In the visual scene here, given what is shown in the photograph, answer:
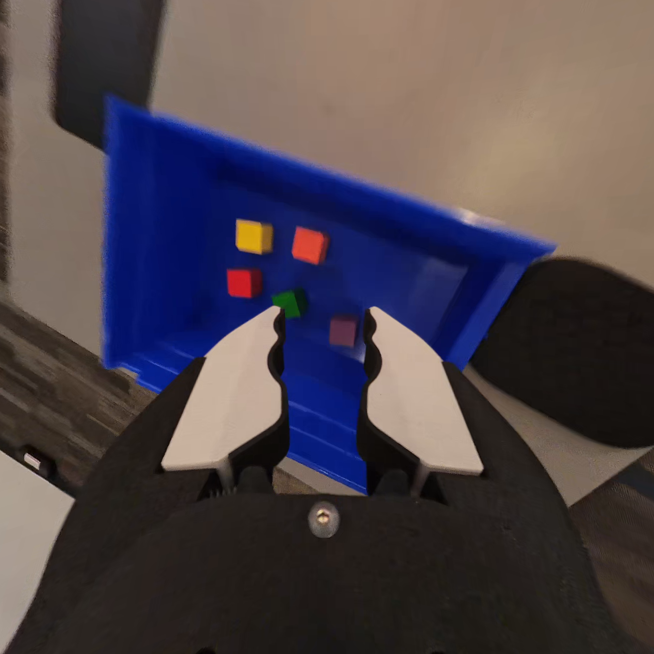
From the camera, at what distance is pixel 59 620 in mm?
41

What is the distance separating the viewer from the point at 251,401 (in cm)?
7.7

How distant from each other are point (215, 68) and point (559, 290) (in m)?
0.35

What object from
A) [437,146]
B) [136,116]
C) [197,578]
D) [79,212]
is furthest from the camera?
[79,212]

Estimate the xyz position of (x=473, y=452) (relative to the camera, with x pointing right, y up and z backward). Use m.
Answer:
(0.035, -0.030, -0.065)

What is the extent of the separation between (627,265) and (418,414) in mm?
264

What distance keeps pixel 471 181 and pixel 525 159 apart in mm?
38

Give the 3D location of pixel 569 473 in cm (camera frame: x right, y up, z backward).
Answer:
(24.5, -14.8, -27.7)

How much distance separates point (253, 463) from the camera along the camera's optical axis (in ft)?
0.22

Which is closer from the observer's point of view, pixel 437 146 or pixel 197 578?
pixel 197 578

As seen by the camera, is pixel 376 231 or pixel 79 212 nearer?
pixel 376 231

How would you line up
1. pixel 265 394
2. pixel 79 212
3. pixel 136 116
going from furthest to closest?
1. pixel 79 212
2. pixel 136 116
3. pixel 265 394

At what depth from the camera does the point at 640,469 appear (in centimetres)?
97.5

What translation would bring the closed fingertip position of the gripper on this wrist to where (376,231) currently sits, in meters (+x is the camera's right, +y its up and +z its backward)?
(0.046, 0.080, -0.108)

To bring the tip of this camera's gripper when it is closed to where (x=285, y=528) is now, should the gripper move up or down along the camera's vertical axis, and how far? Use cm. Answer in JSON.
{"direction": "down", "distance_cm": 4.3}

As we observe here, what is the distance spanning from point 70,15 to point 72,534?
447mm

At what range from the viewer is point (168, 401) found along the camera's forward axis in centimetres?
7.6

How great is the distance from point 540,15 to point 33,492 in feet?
10.12

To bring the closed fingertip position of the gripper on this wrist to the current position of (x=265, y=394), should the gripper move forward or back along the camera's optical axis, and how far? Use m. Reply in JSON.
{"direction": "back", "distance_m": 0.065}

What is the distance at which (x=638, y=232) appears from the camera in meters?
0.21

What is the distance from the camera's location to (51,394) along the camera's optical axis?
5.597ft

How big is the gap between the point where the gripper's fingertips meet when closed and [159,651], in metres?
0.12

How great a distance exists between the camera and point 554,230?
0.725 feet

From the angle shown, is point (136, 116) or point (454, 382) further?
point (136, 116)

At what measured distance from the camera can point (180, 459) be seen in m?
0.06

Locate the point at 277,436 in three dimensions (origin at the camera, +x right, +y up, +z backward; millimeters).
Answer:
(-13, -28, -71)

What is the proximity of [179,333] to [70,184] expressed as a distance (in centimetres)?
21.9
